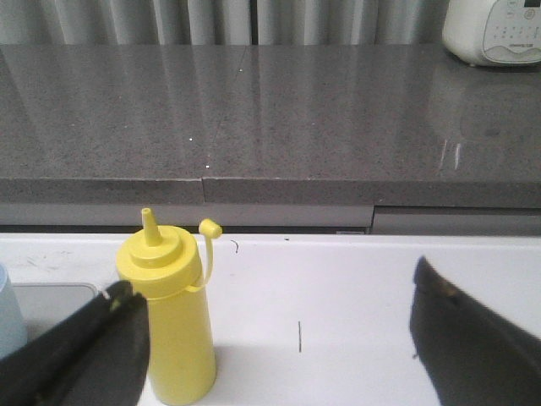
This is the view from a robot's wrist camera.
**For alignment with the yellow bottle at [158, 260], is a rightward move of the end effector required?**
No.

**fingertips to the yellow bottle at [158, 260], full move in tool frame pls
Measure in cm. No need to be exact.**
8 cm to the left, 8 cm down, 16 cm forward.

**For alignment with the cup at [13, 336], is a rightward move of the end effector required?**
No.

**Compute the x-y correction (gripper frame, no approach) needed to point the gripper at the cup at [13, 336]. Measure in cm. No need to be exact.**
22 cm to the left, 17 cm down.

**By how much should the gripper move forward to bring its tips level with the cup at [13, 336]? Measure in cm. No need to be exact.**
19 cm.

